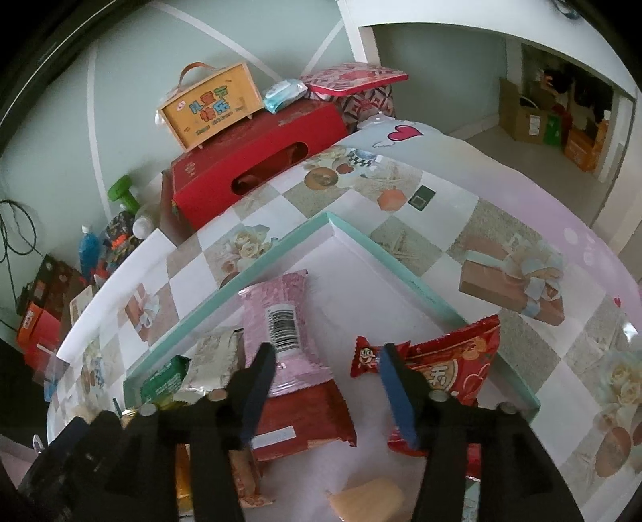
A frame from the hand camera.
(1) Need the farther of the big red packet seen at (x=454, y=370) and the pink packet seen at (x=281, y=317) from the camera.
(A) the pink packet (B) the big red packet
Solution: (A)
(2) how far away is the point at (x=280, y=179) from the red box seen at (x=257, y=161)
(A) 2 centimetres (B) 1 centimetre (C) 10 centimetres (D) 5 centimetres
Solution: (C)
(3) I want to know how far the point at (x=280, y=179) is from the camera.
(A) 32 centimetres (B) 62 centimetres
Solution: (A)
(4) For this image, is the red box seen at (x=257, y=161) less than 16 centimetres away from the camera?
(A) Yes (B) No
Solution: (B)
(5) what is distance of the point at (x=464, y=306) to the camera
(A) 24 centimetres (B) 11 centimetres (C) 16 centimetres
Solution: (C)
